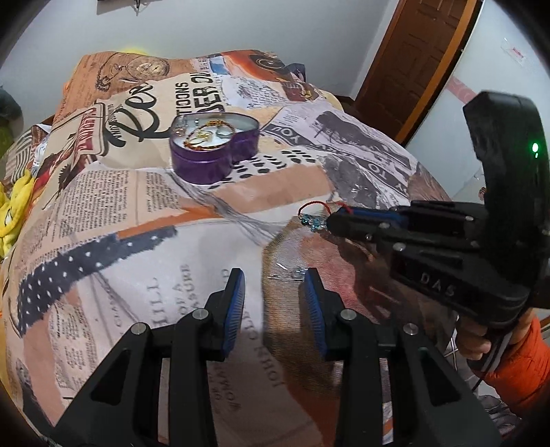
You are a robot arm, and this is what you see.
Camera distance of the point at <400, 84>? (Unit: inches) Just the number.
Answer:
53.4
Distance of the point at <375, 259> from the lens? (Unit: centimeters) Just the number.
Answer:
16.7
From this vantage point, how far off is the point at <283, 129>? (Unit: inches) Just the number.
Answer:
10.5
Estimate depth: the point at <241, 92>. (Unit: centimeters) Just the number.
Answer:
30.6
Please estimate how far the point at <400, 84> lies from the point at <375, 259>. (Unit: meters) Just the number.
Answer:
2.039
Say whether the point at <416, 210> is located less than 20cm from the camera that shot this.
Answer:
yes
